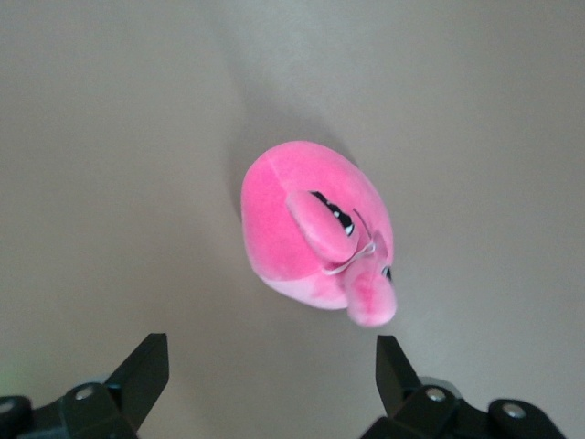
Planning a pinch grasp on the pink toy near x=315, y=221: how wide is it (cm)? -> 12.9 cm
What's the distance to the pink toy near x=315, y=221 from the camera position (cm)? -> 22.9 cm
